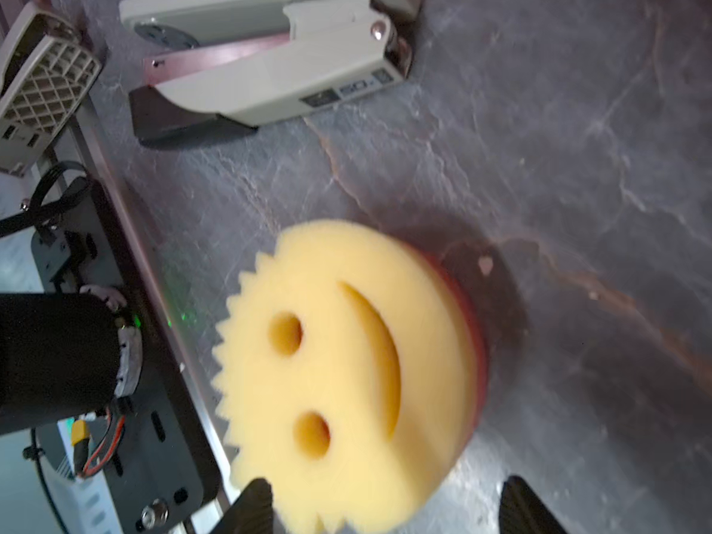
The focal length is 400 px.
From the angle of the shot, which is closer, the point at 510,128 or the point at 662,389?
the point at 662,389

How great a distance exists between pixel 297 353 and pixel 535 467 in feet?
0.310

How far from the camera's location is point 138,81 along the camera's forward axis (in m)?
0.252

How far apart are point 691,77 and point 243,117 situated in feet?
0.572

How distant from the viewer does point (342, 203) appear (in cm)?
18.3

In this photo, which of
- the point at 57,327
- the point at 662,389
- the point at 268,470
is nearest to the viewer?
the point at 662,389

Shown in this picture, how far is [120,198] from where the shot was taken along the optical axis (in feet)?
0.839

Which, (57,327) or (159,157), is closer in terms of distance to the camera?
(57,327)

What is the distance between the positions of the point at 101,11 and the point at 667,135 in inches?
12.80

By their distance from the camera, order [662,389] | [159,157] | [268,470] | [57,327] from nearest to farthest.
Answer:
[662,389]
[268,470]
[57,327]
[159,157]

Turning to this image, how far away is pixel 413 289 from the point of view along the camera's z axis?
0.412 ft

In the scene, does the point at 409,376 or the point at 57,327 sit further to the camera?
the point at 57,327

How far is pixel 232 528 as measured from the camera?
0.256 feet

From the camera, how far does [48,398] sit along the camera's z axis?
18.8 centimetres

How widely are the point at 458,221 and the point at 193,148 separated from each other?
149 millimetres

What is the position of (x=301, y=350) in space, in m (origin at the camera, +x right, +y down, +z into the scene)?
(-0.019, 0.028, 0.143)

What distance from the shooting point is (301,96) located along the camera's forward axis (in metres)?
0.173

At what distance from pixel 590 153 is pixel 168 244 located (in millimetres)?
212

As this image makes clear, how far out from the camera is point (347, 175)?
18.3 cm

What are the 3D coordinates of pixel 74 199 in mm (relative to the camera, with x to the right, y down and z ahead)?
(-170, -38, 256)

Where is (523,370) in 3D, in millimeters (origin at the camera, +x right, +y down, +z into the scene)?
(62, 36, 144)

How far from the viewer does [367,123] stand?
0.180 meters

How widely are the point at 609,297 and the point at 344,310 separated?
91 mm
